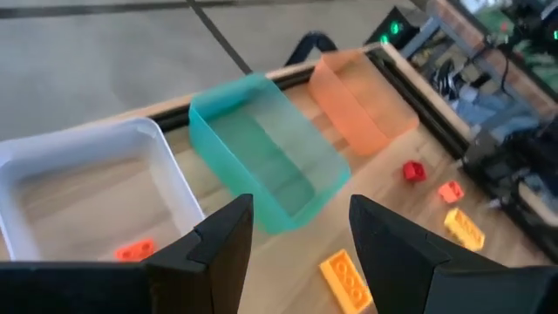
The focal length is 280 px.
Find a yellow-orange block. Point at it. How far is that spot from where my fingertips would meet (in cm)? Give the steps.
Where the fingertips would meet: at (306, 209), depth ≈ 11.0 cm
Yellow-orange block: at (458, 222), depth ≈ 47.8 cm
Forward = object depth - fingertip depth = 47.8 - 11.0 = 36.8 cm
Right of the fingertips ≈ 29.3 cm
Down from the fingertips ≈ 8.9 cm
Total distance = √(forward² + right² + down²) = √(36.8² + 29.3² + 8.9²) = 47.9 cm
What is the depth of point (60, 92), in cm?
118.7
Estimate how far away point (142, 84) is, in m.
1.402
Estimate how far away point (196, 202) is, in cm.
25.0
